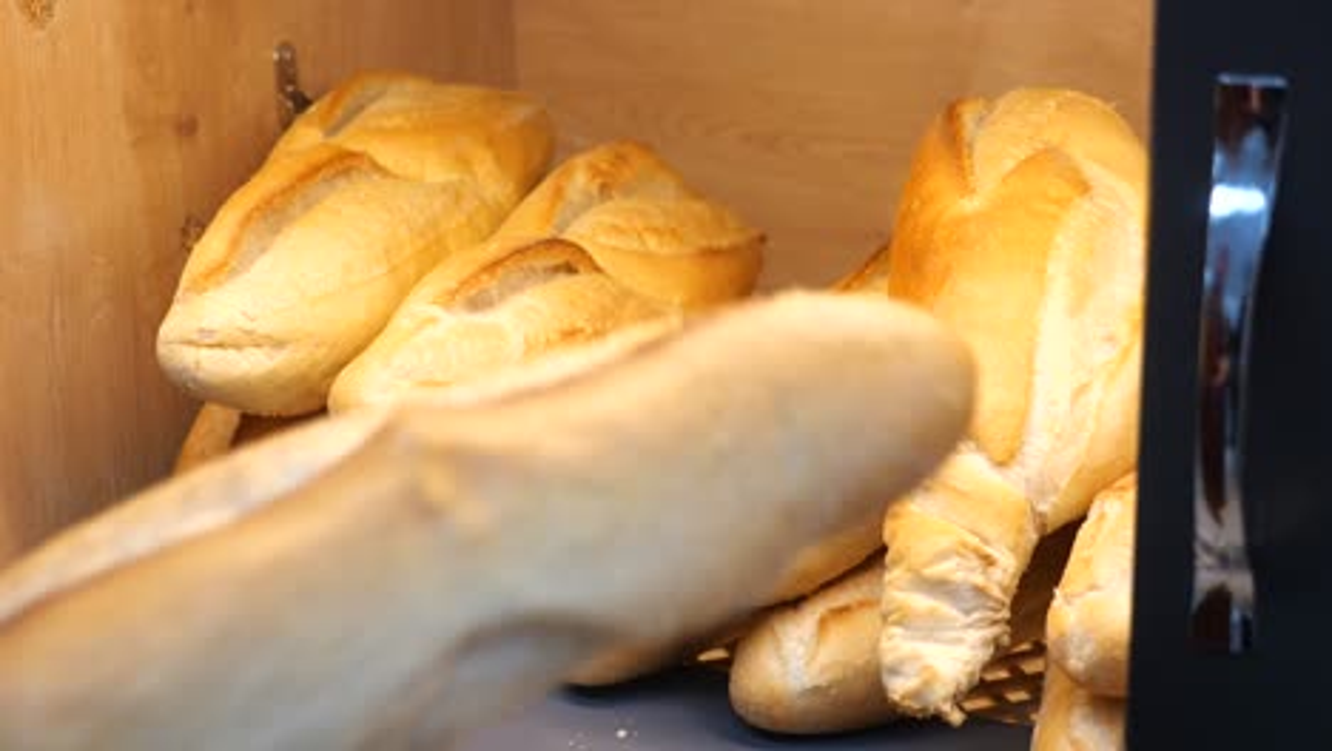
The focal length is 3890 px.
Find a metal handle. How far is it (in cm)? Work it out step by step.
Pixel: (1228, 354)
Endpoints: (1211, 644), (1245, 81)
Size in pixels = √((1245 - 1211)² + (644 - 81)²) = 564 px
Actual size ≈ 16.5 cm
Depth = focal length × actual size / size in pixels = 3890 × 16.5 / 564 = 113.8 cm
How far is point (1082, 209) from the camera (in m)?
1.543
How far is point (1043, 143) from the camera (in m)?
1.585
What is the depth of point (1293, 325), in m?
1.145
